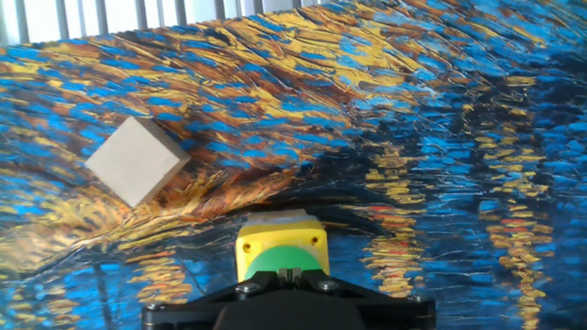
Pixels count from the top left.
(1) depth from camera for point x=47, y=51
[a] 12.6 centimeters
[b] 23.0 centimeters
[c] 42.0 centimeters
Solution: [c]
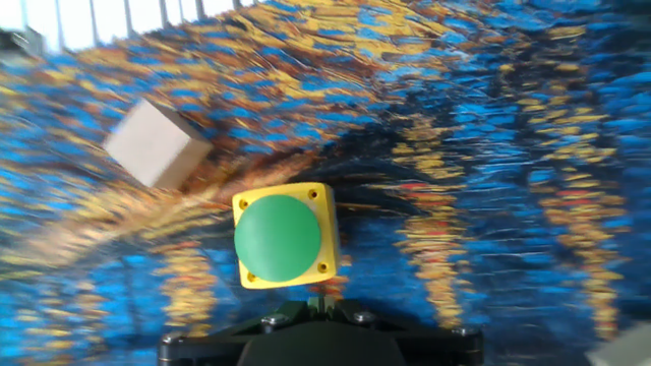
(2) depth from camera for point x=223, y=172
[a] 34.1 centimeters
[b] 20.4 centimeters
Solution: [a]
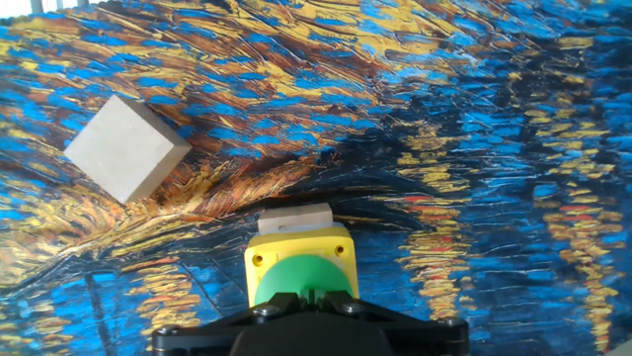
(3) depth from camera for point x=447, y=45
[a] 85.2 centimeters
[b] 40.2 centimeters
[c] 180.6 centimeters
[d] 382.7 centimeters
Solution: [b]
